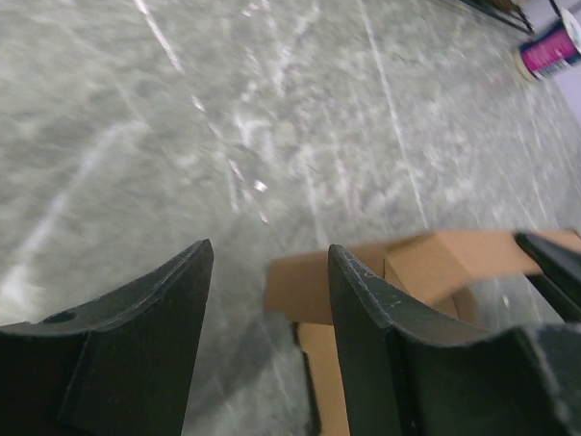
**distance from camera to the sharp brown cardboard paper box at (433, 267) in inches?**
approximately 5.7 inches

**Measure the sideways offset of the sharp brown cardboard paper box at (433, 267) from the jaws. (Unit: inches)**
2.5 inches to the right

